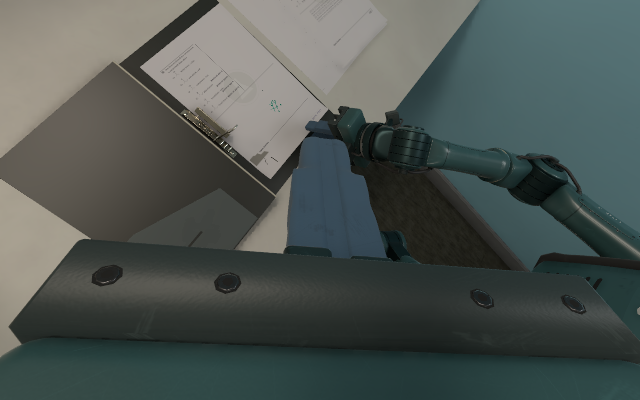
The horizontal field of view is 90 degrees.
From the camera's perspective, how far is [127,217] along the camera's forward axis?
20.38 inches

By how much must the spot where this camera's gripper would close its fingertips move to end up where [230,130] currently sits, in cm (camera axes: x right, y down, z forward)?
(-14.6, -9.2, 36.8)

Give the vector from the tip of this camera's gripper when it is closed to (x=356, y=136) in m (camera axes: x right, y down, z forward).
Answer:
(0.063, -0.090, 0.407)

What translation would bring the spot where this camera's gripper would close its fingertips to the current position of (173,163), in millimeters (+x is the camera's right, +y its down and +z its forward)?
(-251, -42, 396)

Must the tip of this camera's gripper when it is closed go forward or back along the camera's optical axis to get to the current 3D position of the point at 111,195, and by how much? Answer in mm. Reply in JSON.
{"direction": "forward", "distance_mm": 360}

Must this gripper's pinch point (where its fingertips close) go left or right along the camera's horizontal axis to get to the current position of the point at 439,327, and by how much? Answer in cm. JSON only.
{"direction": "right", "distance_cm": 2.1}

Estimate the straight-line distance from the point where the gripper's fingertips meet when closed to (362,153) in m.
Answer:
0.424

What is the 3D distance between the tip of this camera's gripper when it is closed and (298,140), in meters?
0.524

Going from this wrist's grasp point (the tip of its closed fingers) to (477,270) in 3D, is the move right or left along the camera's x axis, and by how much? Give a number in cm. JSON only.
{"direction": "right", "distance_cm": 3.4}

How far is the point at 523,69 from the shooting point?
1077 millimetres

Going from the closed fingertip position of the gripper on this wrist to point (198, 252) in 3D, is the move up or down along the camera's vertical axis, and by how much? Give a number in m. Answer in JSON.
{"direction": "down", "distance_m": 0.031}

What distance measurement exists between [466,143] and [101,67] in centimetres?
138.7

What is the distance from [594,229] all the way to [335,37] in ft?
2.096

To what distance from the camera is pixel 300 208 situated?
100mm

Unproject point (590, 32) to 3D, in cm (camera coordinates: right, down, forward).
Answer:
(75.8, -47.0, 89.9)

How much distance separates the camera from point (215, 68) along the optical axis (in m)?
0.613

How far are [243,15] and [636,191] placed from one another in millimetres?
1441
